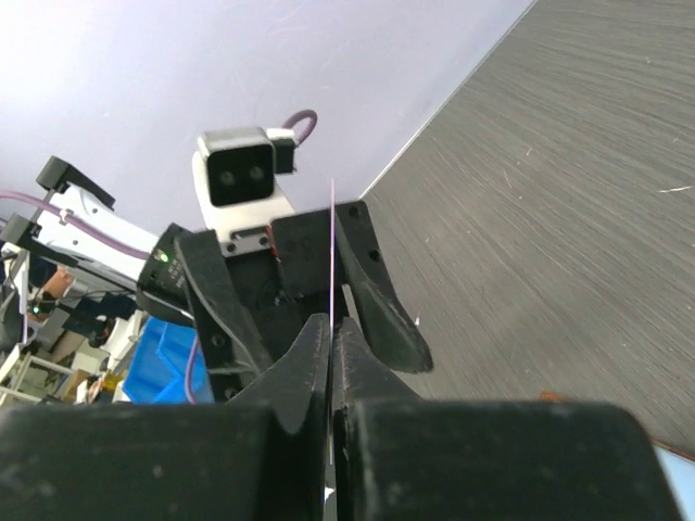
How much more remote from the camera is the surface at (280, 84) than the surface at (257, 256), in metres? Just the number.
0.492

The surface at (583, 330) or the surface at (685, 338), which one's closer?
surface at (685, 338)

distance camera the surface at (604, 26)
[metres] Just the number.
0.575

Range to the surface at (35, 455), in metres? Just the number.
0.031

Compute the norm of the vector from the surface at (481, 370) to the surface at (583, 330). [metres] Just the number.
0.106

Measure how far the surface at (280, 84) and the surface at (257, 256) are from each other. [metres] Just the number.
0.574

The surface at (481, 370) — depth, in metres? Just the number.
0.469

